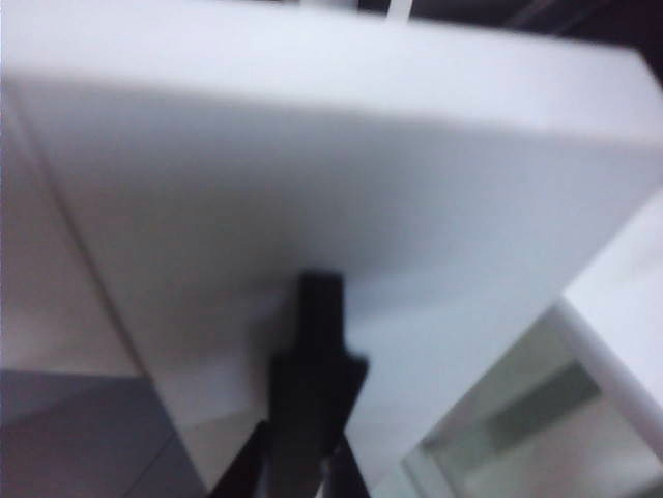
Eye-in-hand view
Operator: How far does the camera sit from pixel (190, 344)?
Robot: 8.2 cm
Operator: Measure pixel (191, 375) to pixel (266, 256), straight line.
Robot: 3.6 cm
Operator: I'd like the distance from the camera to pixel (119, 18).
Robot: 5.5 cm
